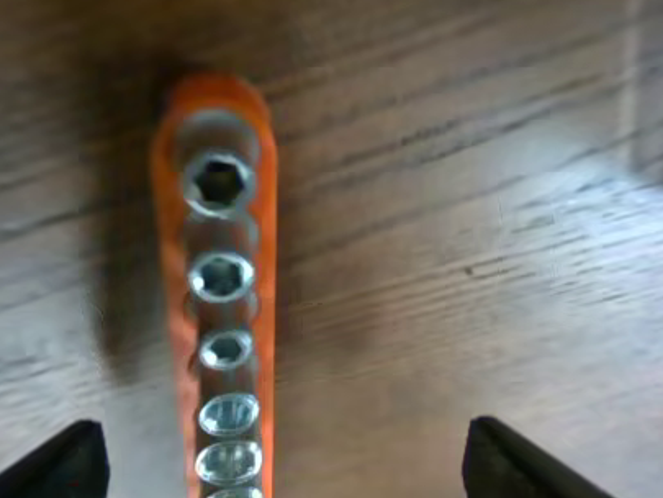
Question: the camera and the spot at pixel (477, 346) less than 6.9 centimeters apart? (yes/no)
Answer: No.

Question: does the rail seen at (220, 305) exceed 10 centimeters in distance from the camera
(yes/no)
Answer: No.

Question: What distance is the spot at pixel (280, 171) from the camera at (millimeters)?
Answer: Estimated at 82 millimeters.

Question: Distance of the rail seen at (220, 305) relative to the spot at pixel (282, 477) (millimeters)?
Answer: Approximately 73 millimeters.

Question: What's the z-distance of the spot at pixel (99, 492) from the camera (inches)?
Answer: 3.5 inches.

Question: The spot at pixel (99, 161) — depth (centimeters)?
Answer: 7.5 centimeters from the camera.

